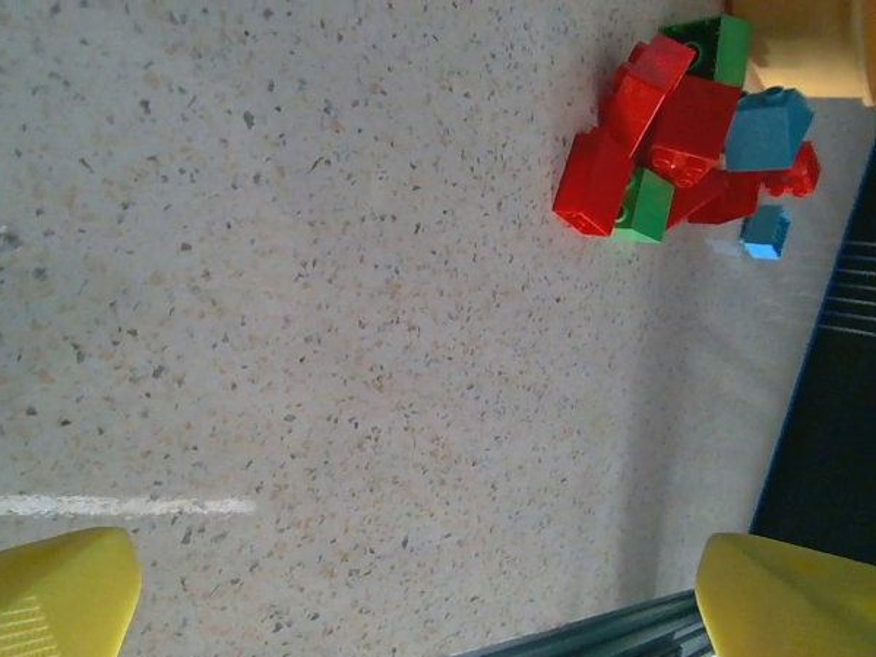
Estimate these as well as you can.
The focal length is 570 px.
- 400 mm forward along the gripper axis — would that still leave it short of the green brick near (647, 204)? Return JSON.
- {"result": false}
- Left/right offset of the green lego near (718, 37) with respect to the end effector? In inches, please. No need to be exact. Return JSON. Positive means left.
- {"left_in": -6}
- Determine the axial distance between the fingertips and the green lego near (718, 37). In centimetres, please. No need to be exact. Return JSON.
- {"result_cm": 25}
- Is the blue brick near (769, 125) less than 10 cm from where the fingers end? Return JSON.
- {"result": false}
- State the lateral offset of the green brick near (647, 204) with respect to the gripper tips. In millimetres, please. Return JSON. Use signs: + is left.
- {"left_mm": -118}
